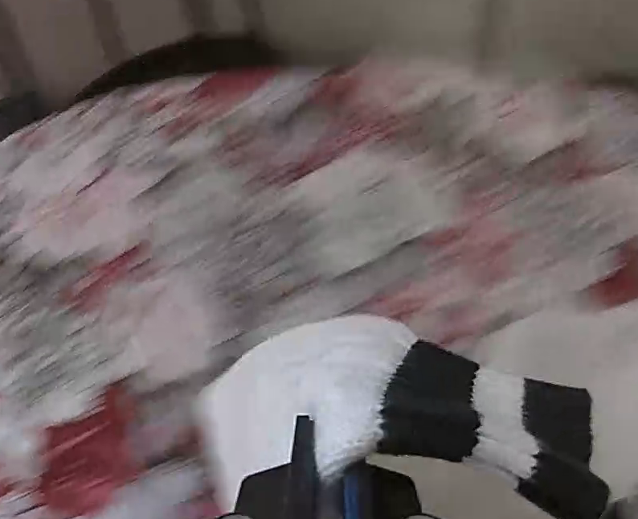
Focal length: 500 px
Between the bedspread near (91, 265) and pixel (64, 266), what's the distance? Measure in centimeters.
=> 2 cm
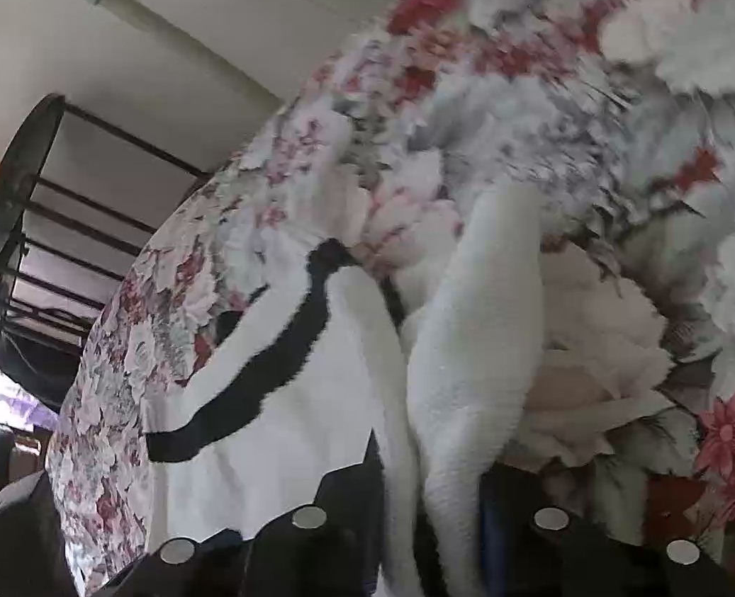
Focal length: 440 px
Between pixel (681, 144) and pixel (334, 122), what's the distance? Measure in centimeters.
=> 18 cm
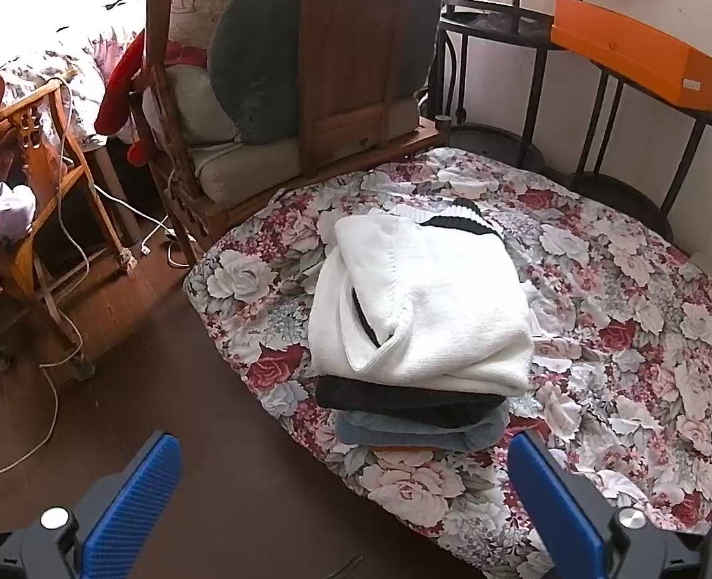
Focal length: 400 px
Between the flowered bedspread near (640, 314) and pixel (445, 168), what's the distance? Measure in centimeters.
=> 47 cm
